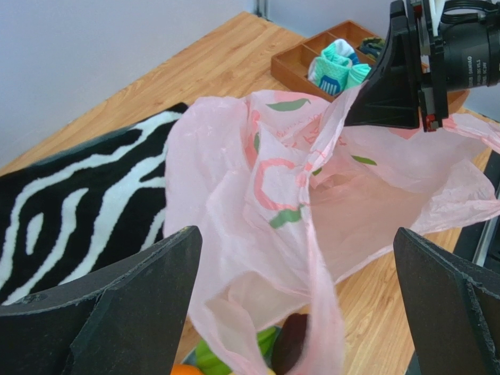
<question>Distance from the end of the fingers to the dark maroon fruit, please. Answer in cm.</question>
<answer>27.9</answer>
